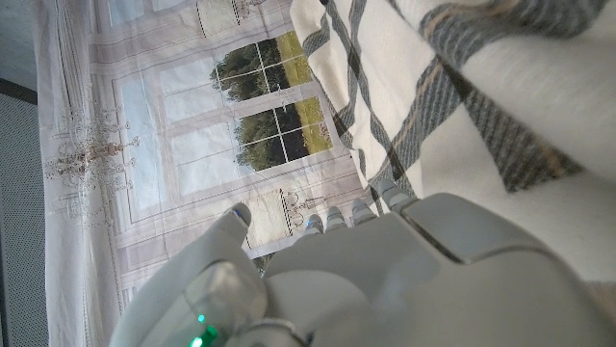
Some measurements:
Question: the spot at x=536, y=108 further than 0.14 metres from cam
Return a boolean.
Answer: false

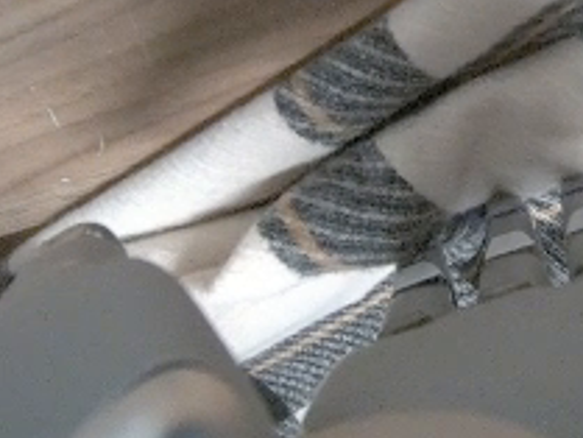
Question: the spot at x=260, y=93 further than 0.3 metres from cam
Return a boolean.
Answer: false

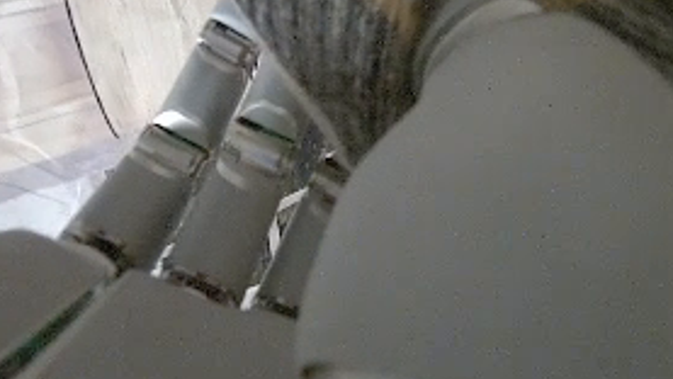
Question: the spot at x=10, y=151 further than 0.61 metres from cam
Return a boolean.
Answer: false

